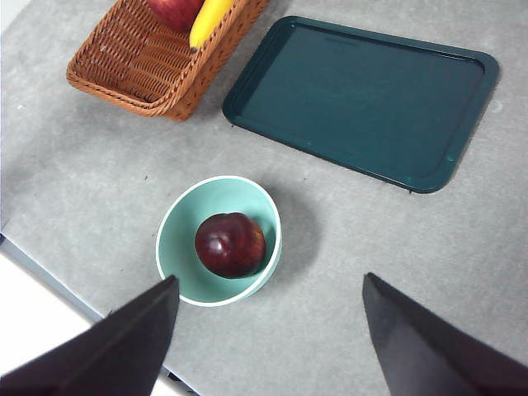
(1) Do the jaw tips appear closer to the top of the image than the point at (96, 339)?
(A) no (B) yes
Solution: B
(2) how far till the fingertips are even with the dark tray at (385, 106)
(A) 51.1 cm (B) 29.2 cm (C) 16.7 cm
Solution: B
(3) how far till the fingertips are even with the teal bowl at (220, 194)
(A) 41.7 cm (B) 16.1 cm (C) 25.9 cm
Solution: C
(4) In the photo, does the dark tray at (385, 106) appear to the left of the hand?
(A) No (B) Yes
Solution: A
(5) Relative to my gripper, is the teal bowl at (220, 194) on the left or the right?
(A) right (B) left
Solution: B
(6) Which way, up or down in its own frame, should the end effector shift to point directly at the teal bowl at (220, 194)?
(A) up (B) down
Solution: B
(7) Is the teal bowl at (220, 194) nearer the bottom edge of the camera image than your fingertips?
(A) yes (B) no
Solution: B
